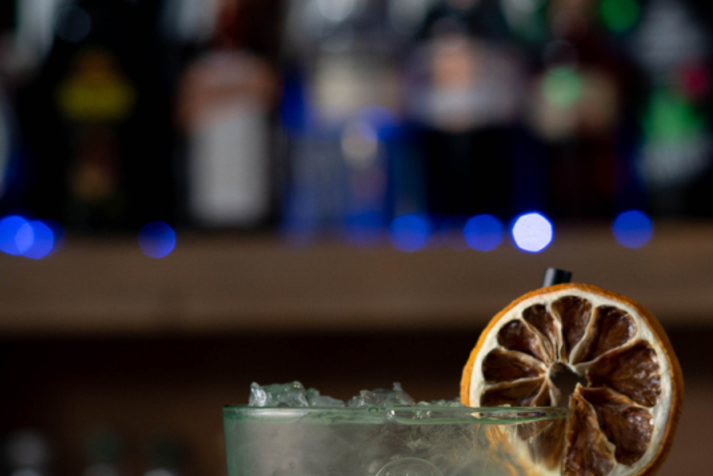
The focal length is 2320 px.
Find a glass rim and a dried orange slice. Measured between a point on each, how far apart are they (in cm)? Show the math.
Glass rim: pixel (403, 414), depth ≈ 60.4 cm
Dried orange slice: pixel (587, 380), depth ≈ 66.0 cm
Difference in the image plane ≈ 5.3 cm
Depth difference = 66.0 − 60.4 = 5.6 cm
Straight-line distance = √(difference in the image plane² + depth difference²) = √(5.3² + 5.6²) = 7.7 cm
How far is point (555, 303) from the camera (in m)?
0.649
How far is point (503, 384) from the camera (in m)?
0.664
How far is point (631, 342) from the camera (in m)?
0.647
